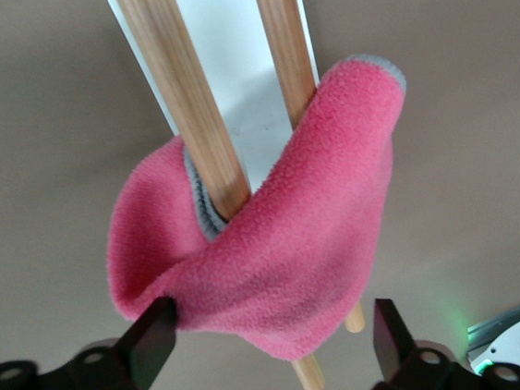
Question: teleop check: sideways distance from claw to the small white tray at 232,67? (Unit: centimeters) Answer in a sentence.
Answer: The off-center distance of the small white tray at 232,67 from the gripper centerline is 3.3 cm left.

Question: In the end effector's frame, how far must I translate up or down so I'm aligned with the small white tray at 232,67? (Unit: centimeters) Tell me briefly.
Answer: Move 12.4 cm up.

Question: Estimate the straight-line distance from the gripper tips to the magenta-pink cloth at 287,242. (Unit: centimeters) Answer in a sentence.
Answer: From the fingertips, the distance to the magenta-pink cloth at 287,242 comes to 4.5 cm.

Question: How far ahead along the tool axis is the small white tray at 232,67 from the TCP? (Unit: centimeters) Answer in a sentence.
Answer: Measured along the approach axis, the fingertips are short of the small white tray at 232,67 by 8.1 cm.

